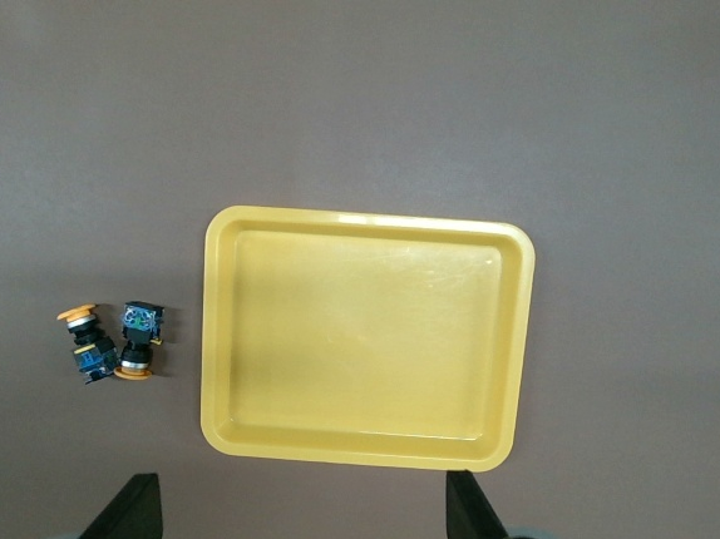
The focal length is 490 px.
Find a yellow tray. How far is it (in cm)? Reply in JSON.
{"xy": [364, 335], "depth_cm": 52.6}
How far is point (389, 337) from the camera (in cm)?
52.5
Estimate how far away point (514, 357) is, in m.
0.501
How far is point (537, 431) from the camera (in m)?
0.534
